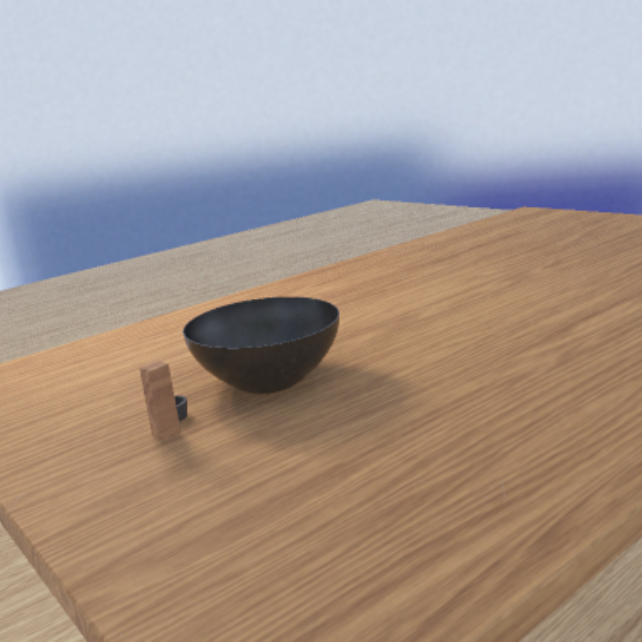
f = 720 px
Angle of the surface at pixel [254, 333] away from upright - 36 deg
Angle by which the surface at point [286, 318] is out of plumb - 26 deg
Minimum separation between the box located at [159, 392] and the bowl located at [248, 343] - 51mm
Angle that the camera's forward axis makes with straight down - 72 deg
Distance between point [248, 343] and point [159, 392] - 199mm
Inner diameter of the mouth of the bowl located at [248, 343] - 175mm
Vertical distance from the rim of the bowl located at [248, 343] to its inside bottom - 68mm
